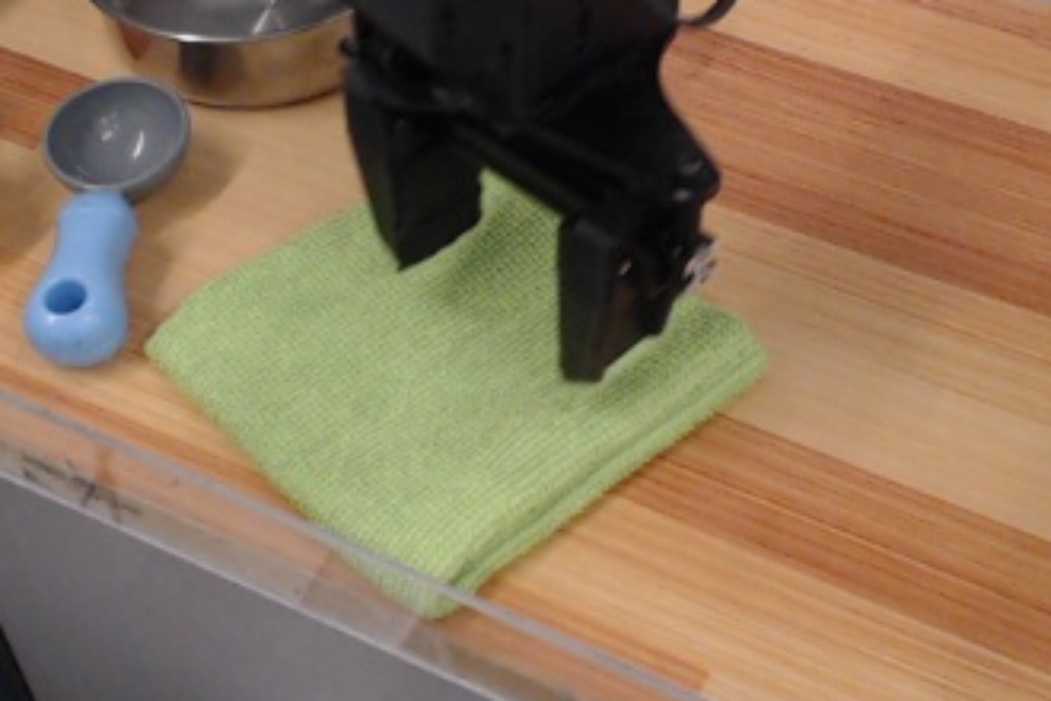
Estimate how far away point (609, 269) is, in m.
0.382
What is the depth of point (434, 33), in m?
0.387
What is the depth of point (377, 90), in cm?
41.2
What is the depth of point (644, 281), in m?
0.394
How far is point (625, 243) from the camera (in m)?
0.380
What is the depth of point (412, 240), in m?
0.441
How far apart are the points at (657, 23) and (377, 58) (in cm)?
6.3
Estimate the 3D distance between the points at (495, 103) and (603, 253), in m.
0.037
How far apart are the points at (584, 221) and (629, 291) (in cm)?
1.9
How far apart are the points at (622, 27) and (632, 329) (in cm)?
6.9
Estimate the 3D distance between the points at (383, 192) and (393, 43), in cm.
3.5
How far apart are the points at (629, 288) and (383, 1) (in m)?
0.081
